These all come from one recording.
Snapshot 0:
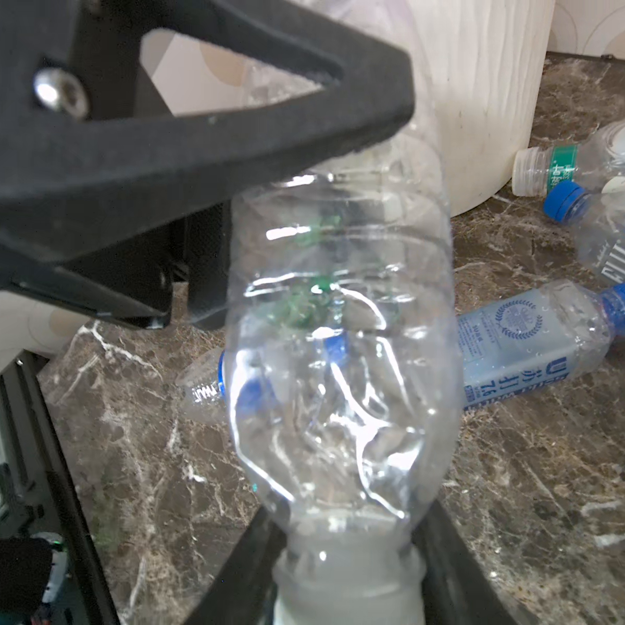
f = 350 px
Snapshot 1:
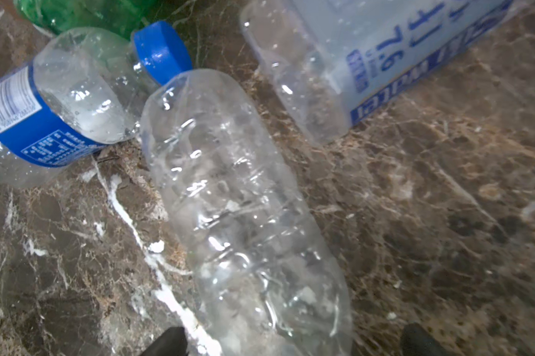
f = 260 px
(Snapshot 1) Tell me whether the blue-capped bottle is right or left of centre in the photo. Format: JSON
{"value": "left"}
